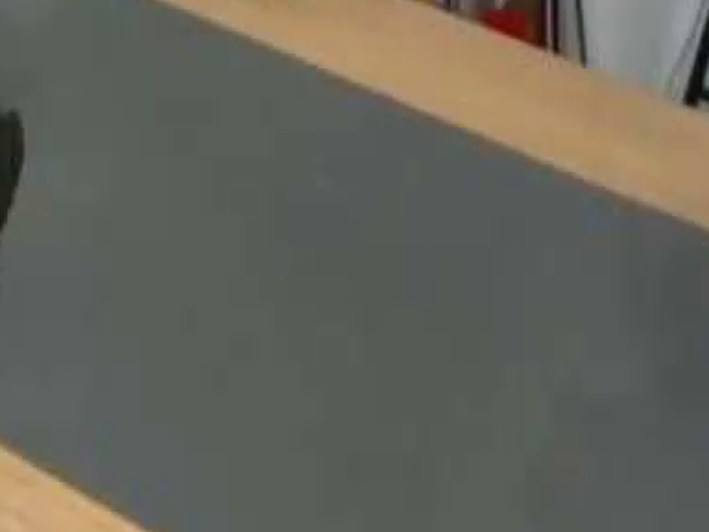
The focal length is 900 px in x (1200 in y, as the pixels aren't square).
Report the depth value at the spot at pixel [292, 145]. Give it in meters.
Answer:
Roughly 0.56 m from the viewpoint.
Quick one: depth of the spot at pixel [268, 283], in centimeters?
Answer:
About 45 cm.
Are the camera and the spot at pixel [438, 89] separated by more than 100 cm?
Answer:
No
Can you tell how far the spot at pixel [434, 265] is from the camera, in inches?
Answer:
Approximately 20 in.
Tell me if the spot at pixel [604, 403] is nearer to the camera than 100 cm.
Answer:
Yes
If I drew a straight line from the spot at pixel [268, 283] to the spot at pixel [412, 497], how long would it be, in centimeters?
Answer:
About 12 cm.
